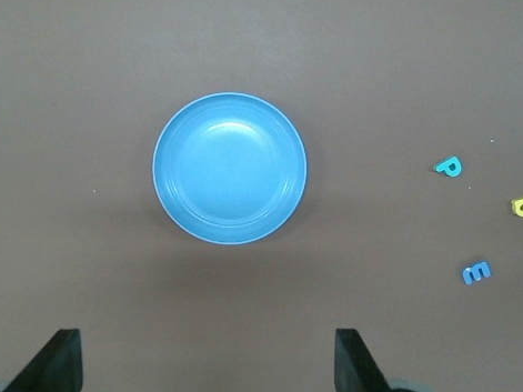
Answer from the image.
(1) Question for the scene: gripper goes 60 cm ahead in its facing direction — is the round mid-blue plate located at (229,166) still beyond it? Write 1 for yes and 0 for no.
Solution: 0
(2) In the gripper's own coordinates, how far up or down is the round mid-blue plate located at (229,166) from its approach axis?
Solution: 3.9 cm up
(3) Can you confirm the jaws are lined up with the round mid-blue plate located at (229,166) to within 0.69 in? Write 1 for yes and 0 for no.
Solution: 0
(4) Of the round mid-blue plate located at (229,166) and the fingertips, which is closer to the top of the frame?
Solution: the round mid-blue plate located at (229,166)
